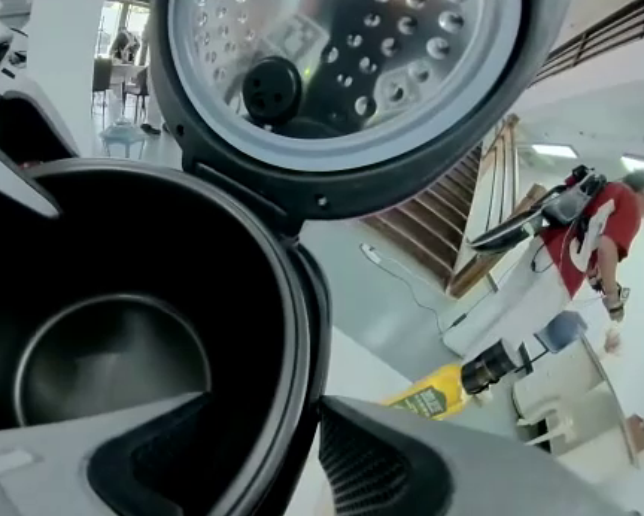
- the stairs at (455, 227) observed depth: 256.6 centimeters
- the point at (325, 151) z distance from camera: 14.0 centimeters
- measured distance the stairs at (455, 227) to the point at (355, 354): 269.9 centimeters
